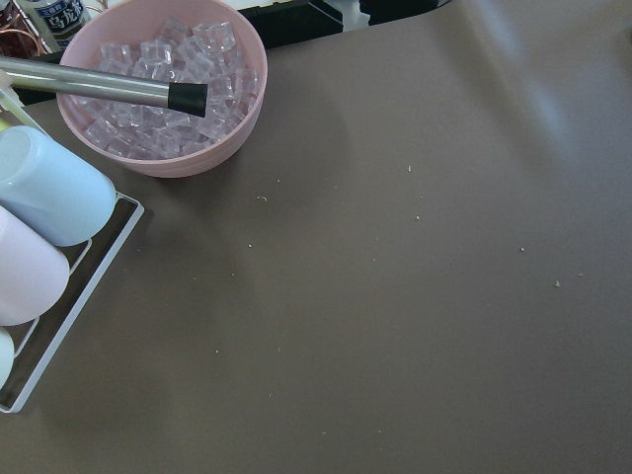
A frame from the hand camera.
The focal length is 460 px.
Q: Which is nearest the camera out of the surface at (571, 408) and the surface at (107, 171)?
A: the surface at (571, 408)
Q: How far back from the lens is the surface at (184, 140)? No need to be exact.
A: 0.46 metres
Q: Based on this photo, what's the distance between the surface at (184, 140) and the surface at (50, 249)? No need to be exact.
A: 0.16 metres
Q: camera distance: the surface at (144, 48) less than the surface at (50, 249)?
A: no
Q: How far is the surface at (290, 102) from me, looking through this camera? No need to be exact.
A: 0.54 metres
